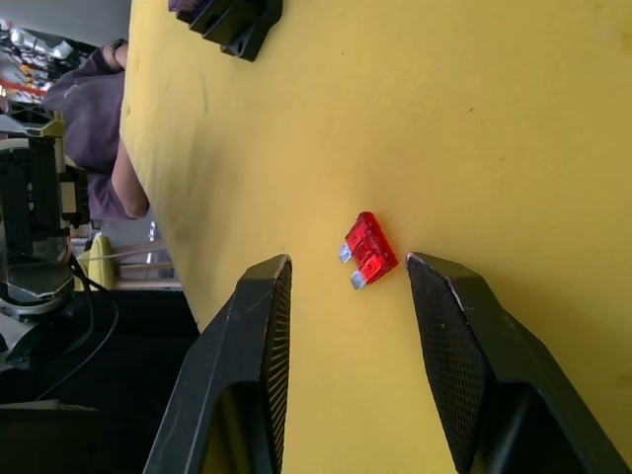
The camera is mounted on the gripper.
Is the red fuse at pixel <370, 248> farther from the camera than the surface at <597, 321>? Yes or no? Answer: Yes
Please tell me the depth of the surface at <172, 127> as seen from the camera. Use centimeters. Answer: Estimated at 32.2 centimeters.
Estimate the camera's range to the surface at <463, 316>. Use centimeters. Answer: The depth is 6.8 centimeters.
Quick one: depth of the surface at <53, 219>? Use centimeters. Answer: I'd estimate 22.5 centimeters.
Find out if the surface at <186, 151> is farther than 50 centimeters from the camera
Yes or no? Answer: No
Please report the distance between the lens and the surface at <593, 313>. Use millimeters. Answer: It's about 74 millimeters away.
